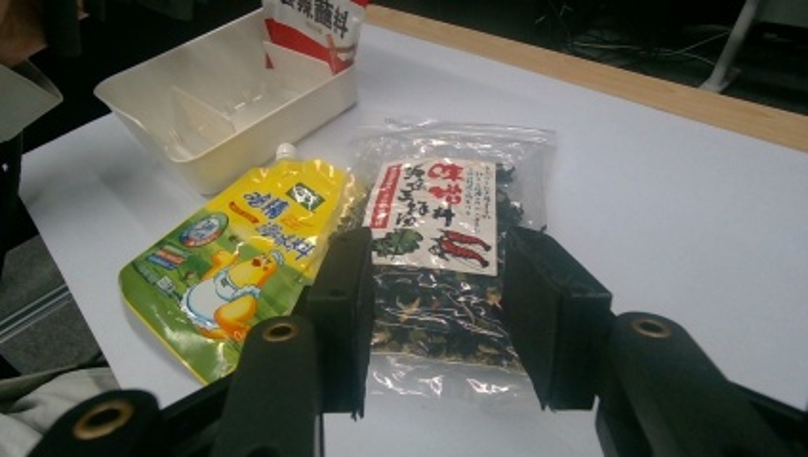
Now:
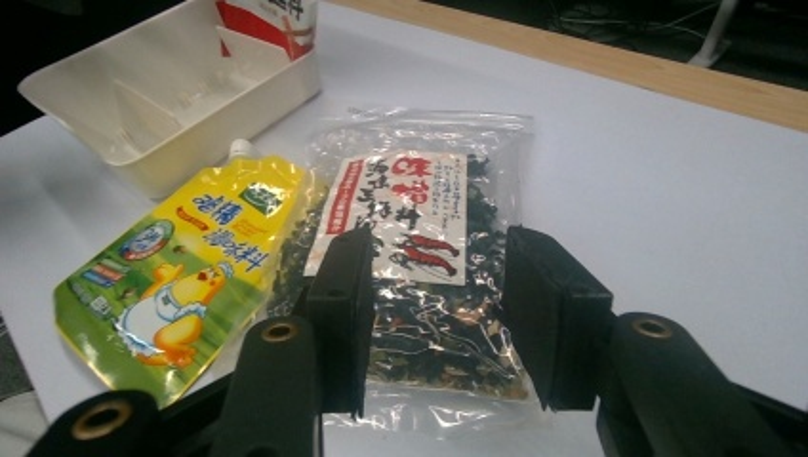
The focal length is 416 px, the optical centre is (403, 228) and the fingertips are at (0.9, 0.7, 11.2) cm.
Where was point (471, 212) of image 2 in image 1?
[500, 213]
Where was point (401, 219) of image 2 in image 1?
[437, 217]
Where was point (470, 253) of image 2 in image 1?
[500, 248]
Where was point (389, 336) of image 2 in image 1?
[429, 316]
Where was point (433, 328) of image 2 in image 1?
[469, 311]
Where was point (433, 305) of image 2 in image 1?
[468, 292]
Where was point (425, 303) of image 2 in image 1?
[461, 290]
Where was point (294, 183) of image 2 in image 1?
[334, 184]
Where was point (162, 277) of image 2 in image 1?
[220, 261]
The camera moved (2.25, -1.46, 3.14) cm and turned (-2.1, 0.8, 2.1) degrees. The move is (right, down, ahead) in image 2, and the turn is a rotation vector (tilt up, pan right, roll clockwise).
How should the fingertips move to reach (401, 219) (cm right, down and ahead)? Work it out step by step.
Same point in image 1: (437, 217)
Lens distortion: small
Corrected for the turn = (437, 217) rotated by (2.1, -0.8, -2.1) degrees = (431, 201)
Parallax in x = 431 - 401 = 30 px
Pixels from centre = 431 - 403 = 28 px
Depth = (focal length · move right - pixels from centre · move ahead) / parallax = (416 · 2.25 - 28 · 3.14) / 30 = (936 - 87.92) / 30 = 848.08 / 30 = 28.3 cm
Right of the camera = (x - centre x) · depth / focal length = (401 - 403) · 28.3 / 416 = -0.1 cm
Down from the camera = (y - centre y) · depth / focal length = (219 - 228) · 28.3 / 416 = -0.6 cm
From the fingertips = (right, down, depth) - fingertips = (-0.1, -0.6, 28.3) - (0.9, 0.7, 11.2) = (-1.0, -1.3, 17.1) cm
Is that point where the fingertips would close? no
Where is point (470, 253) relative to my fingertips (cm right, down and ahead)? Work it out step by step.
Same point in image 1: (500, 248)
Lens distortion: small
Corrected for the turn = (500, 248) rotated by (2.1, -0.8, -2.1) degrees = (494, 229)
Parallax in x = 494 - 470 = 24 px
Pixels from centre = 494 - 403 = 91 px
Depth = (focal length · move right - pixels from centre · move ahead) / parallax = (416 · 2.25 - 91 · 3.14) / 24 = (936 - 285.74) / 24 = 650.26 / 24 = 27.1 cm
Right of the camera = (x - centre x) · depth / focal length = (470 - 403) · 27.1 / 416 = 4.4 cm
Down from the camera = (y - centre y) · depth / focal length = (253 - 228) · 27.1 / 416 = 1.6 cm
From the fingertips = (right, down, depth) - fingertips = (4.4, 1.6, 27.1) - (0.9, 0.7, 11.2) = (3.5, 0.9, 15.9) cm
Is that point where the fingertips would close? no
